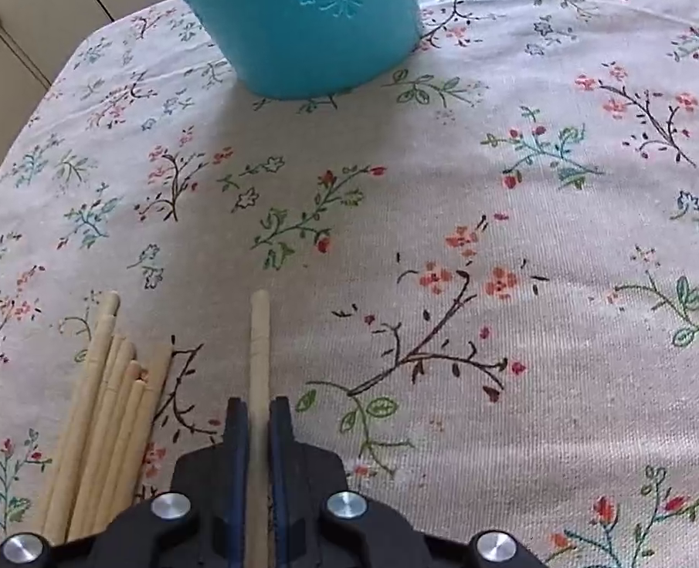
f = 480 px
Give a pixel on the flowered tablecloth, and its distance along the optical axis in mm. (Use "NOT_FOUND" if it's out of view.)
Answer: (x=530, y=213), 140 millimetres
how far away is the spot at pixel (x=91, y=141) from the camera in this shot
A rough figure will do. Answer in a sentence.
Answer: From the look of it, the spot at pixel (x=91, y=141) is 242 millimetres from the camera.
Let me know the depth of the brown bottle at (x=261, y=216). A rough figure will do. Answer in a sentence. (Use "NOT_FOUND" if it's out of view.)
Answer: NOT_FOUND
How far is the spot at pixel (x=201, y=481) from me, looking through this camera? A rough figure will do. Answer in a sentence.
Answer: Relative to the camera, the spot at pixel (x=201, y=481) sits at a depth of 83 millimetres.
